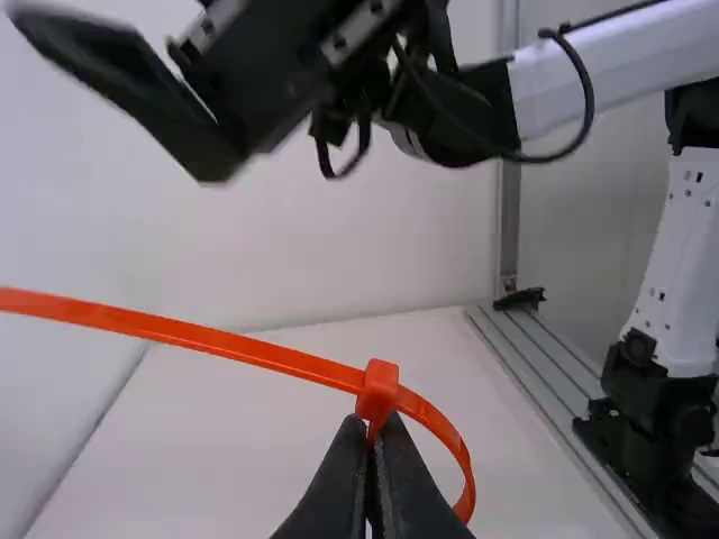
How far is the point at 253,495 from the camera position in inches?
21.30

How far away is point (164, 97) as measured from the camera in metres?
0.16

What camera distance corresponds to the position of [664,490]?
0.44 m

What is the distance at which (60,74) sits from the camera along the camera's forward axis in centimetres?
74.9

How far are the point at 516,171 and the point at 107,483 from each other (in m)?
0.87

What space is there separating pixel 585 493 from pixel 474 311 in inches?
17.54

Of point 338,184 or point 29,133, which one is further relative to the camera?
point 338,184

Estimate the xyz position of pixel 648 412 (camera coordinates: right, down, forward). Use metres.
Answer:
(0.256, 0.127, 0.398)

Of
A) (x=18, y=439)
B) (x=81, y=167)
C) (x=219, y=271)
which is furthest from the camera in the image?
(x=219, y=271)

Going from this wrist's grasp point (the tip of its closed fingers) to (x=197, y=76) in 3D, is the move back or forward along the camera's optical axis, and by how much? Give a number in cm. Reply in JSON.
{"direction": "forward", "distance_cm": 9.8}

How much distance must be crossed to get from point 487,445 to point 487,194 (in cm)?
52.8

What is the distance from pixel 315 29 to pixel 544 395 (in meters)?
0.60

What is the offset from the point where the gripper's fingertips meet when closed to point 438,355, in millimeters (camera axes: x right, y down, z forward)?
(128, 116, 715)

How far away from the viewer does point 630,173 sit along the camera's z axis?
3.033 ft

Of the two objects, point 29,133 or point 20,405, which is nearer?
point 20,405

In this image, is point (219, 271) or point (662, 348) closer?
point (662, 348)

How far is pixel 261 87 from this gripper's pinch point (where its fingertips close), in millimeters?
161

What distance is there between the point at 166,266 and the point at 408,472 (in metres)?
0.92

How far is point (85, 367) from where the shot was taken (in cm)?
71.0

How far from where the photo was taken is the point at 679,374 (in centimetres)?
38.5

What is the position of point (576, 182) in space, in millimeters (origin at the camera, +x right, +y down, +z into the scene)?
(438, -193, 921)

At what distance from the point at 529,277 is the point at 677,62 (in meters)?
0.72

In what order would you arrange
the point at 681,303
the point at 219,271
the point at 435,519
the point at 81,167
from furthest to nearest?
the point at 219,271, the point at 81,167, the point at 681,303, the point at 435,519

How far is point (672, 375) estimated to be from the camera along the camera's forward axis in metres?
0.39

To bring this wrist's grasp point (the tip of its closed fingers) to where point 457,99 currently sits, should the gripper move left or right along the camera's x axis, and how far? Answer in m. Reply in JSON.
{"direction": "right", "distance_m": 0.051}

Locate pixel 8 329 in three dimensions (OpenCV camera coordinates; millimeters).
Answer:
(-460, 71, 554)

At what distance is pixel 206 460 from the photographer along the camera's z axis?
60.6 cm
